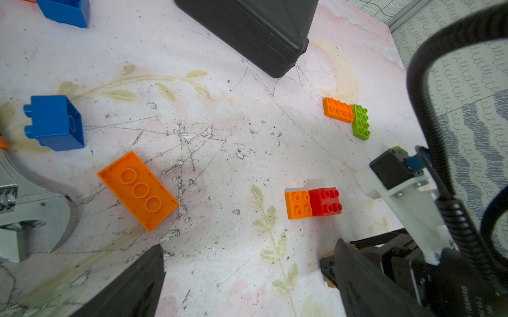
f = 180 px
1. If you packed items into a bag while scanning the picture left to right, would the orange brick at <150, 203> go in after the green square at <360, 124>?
No
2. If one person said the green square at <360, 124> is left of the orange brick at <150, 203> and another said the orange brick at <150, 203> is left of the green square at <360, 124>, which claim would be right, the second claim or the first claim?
The second claim
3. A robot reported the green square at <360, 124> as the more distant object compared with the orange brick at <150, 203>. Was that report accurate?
Yes
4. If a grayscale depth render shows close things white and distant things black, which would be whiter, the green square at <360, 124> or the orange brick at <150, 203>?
The orange brick
